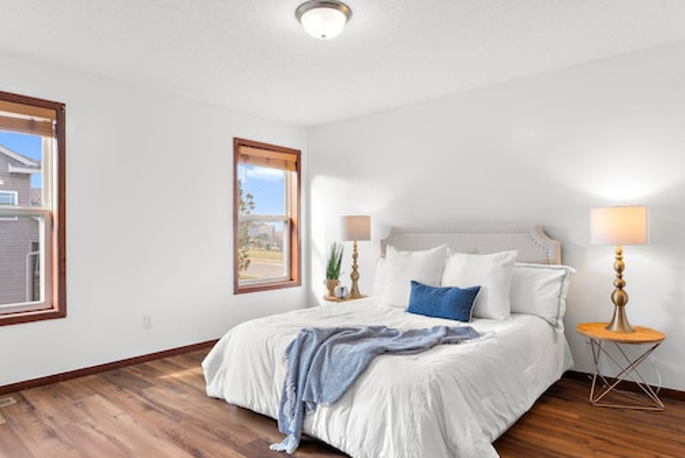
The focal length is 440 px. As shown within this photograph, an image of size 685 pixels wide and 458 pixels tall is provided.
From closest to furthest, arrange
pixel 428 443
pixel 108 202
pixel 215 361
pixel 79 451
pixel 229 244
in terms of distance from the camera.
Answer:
pixel 428 443
pixel 79 451
pixel 215 361
pixel 108 202
pixel 229 244

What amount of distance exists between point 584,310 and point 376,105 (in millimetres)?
2747

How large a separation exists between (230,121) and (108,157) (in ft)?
4.61

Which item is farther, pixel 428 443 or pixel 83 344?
pixel 83 344

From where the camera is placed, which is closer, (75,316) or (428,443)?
(428,443)

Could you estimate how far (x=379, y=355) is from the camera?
2.31 metres

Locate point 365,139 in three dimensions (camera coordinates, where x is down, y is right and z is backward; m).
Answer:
(-0.99, 0.25, -5.07)

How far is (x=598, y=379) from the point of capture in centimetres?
353

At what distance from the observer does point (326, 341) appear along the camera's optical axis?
2.50m

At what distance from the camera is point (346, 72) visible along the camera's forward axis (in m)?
3.78

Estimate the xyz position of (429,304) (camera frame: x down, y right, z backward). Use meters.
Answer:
(0.57, 0.65, -3.34)

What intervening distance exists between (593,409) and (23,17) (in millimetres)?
4446

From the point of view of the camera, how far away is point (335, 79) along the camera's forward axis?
3941 mm

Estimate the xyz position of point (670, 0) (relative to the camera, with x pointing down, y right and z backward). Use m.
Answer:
(-1.31, 1.89, -2.71)

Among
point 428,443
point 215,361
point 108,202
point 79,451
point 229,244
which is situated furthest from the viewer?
point 229,244

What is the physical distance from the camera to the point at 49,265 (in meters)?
3.51

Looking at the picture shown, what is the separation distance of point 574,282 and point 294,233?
3.14 m

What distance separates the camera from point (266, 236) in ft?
17.5

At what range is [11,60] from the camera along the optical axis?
3.28 meters

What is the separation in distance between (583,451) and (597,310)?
1466 millimetres

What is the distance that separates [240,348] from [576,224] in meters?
2.81

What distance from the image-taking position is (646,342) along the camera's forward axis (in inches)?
113

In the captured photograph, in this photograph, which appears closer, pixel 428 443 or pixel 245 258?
pixel 428 443
